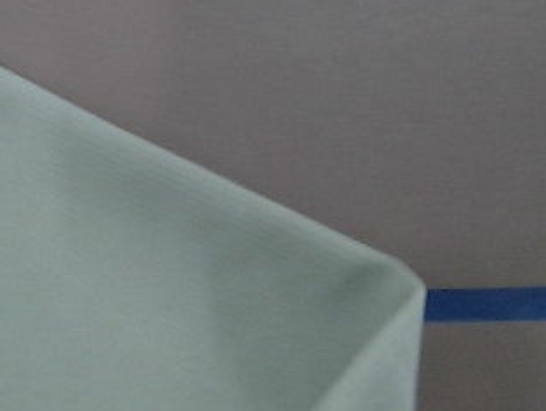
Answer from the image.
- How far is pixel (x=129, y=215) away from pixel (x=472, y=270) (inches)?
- 4.3 in
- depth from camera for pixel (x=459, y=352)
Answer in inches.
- 9.9 in
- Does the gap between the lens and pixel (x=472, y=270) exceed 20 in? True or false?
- false
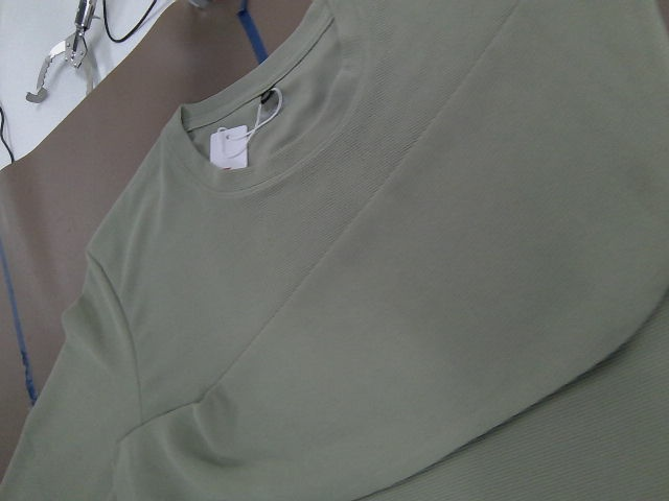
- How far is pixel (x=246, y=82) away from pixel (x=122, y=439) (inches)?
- 13.2 in
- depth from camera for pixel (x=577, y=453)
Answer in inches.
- 10.5 in
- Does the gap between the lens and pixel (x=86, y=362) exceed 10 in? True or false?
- true
